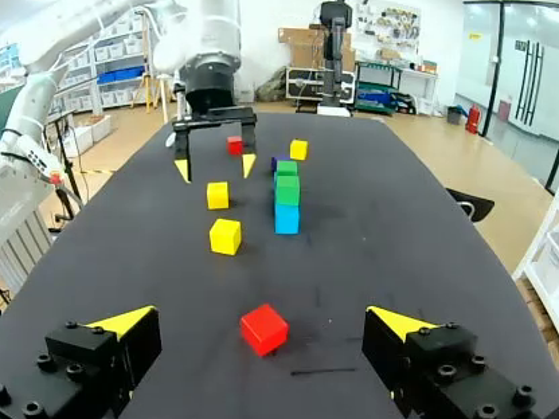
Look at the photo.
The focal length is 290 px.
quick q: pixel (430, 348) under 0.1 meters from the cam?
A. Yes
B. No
A
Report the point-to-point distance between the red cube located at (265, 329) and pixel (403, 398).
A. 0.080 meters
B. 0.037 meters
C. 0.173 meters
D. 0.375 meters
C
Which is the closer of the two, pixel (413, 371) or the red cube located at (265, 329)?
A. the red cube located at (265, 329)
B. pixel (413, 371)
B
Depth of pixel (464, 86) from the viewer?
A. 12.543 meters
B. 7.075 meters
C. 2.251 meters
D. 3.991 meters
D
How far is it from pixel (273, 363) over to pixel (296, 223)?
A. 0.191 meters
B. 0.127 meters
A
